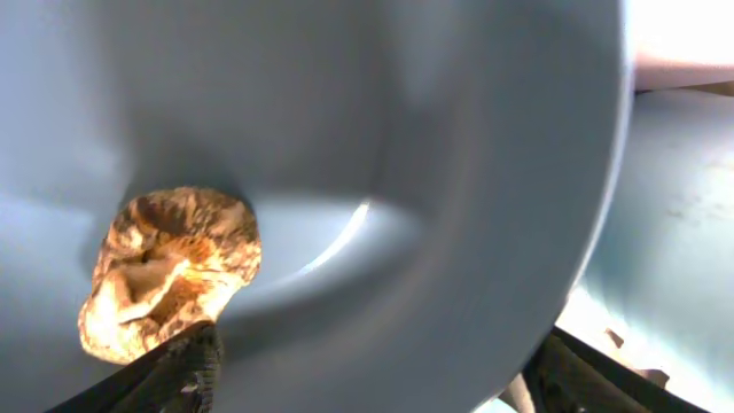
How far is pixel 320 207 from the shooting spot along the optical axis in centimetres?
12.1

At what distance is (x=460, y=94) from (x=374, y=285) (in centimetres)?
6.1

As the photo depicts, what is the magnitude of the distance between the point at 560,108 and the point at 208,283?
0.320 feet

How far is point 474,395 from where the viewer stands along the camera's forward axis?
0.286 ft

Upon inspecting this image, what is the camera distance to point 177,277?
10.2 cm

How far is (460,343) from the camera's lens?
94mm

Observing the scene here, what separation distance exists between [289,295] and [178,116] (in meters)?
0.067

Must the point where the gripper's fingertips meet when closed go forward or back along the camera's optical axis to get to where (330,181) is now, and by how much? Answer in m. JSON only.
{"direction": "forward", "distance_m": 0.023}

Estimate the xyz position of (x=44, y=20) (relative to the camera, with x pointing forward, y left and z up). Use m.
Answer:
(0.096, 0.085, 0.049)

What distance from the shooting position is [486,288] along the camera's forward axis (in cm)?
9.2

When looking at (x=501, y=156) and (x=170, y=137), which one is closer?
(x=501, y=156)

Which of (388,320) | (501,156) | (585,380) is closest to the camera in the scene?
(585,380)

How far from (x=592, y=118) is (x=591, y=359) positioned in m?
0.046

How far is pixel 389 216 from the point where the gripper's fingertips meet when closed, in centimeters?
3.8

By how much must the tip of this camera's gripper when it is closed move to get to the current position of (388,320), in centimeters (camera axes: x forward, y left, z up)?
(1.5, -0.6, 0.0)

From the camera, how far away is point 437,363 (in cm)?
9.6

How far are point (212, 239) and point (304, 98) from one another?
0.048 meters

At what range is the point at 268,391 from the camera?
11.5 cm

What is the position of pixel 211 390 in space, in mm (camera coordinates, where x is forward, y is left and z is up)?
(91, 39, -45)

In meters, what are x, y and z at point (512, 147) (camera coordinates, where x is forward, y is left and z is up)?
(0.087, -0.033, 0.014)

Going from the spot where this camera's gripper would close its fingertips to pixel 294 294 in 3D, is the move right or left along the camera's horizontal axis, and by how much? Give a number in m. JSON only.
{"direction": "left", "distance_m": 0.025}

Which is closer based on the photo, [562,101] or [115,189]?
[562,101]

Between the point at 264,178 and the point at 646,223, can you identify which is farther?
the point at 264,178

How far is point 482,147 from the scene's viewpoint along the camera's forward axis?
94 mm

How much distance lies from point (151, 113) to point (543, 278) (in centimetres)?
11.6

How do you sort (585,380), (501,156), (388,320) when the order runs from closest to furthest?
(585,380)
(501,156)
(388,320)

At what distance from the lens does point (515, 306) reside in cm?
8.6
